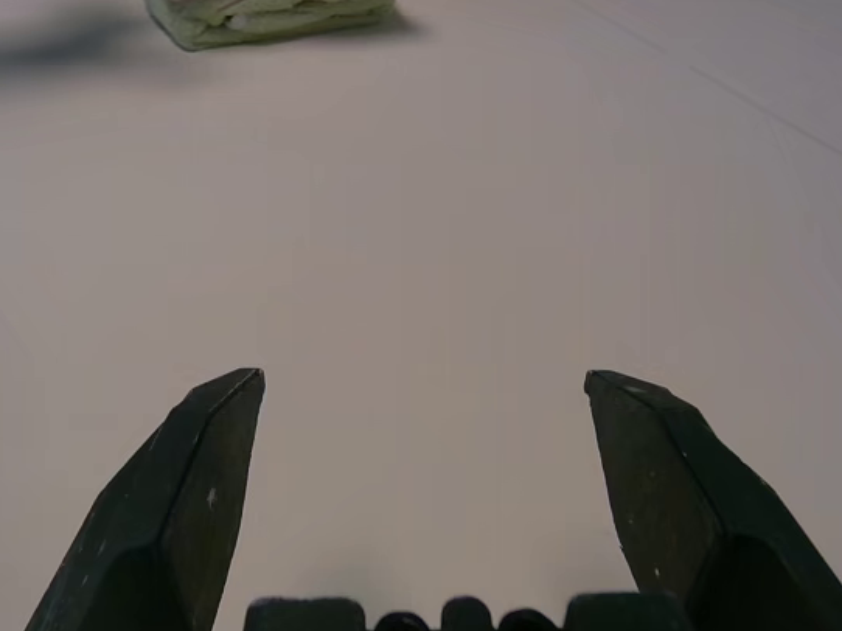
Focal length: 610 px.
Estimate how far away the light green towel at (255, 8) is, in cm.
47.2
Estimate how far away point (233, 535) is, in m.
0.11
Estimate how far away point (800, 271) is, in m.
0.31
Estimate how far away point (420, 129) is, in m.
0.36
